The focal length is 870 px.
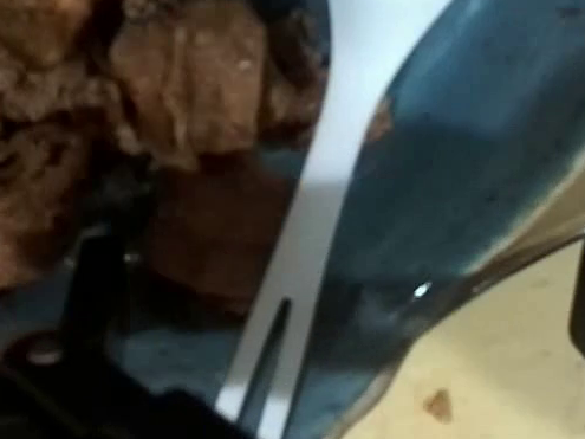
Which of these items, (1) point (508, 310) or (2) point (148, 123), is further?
(1) point (508, 310)

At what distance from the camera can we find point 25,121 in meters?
0.14

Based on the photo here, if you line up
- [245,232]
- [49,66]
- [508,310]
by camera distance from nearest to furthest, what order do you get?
[49,66], [245,232], [508,310]

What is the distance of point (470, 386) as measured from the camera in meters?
0.23

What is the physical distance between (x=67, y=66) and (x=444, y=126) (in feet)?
0.22

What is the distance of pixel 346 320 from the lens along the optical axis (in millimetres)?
157

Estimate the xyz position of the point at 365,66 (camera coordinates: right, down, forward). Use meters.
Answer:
(0.012, -0.026, 0.151)

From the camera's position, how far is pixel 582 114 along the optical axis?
148 millimetres

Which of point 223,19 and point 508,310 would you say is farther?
point 508,310

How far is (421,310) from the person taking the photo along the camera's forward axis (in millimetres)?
153

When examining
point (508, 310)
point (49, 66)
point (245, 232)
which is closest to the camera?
point (49, 66)

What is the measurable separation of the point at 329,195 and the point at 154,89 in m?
0.04

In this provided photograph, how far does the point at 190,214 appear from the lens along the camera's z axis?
5.89 inches

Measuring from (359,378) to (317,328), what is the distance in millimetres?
11

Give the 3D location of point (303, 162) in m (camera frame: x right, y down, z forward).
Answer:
(0.002, -0.010, 0.157)

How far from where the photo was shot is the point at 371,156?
0.17m

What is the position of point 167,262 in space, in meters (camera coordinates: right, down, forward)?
(-0.022, 0.007, 0.150)

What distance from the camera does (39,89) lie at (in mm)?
133

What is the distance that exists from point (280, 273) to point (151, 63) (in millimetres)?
43

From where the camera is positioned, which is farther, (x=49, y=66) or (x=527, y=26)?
(x=527, y=26)

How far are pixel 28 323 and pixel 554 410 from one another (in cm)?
14.7

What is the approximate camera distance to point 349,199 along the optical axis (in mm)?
164
